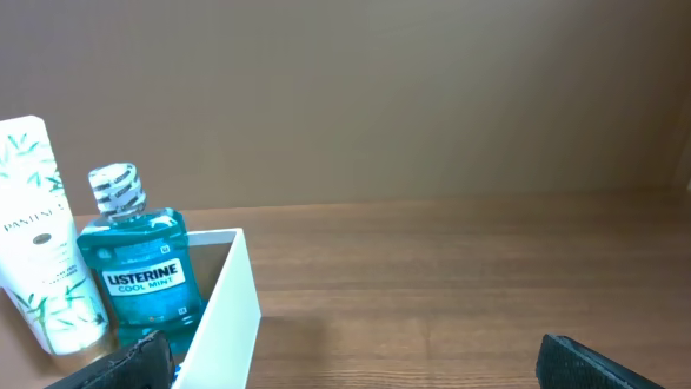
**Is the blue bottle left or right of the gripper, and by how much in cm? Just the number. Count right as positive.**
-17.5

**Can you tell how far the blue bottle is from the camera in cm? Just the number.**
28.6

